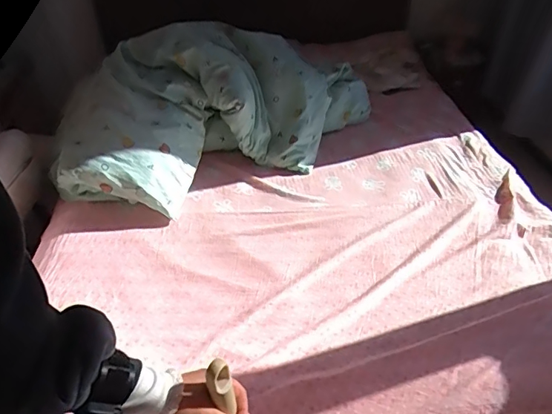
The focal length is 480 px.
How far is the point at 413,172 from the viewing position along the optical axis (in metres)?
1.525

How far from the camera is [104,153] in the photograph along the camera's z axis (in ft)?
4.351

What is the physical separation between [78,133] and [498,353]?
120.2 centimetres

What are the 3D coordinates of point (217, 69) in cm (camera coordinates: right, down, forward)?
(-17.4, -41.3, 144.4)

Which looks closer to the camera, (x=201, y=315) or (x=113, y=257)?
(x=201, y=315)

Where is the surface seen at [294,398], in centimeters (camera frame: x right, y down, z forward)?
(3.6, 37.7, 94.2)

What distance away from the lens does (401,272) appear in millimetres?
1210

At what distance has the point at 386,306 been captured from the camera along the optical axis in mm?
1138

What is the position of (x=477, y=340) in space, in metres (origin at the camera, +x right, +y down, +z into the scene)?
(0.445, 0.294, 1.043)

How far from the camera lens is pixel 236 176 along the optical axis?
1541 mm

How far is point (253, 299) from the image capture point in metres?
1.159

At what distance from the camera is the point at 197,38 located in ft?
4.835

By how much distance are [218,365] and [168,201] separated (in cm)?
89.7

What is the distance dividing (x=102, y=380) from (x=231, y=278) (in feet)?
2.410

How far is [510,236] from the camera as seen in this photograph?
1316 millimetres

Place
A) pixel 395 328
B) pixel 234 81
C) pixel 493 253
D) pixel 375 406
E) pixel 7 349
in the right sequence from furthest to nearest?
pixel 234 81, pixel 493 253, pixel 395 328, pixel 375 406, pixel 7 349

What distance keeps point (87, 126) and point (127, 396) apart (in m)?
1.038

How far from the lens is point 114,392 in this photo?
484 mm

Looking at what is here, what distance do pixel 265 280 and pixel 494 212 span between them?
0.702 m

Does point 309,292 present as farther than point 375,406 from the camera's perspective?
Yes

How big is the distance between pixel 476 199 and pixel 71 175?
116.3 cm

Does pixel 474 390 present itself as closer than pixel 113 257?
Yes

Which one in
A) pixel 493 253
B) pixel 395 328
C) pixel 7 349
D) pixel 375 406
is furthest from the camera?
pixel 493 253
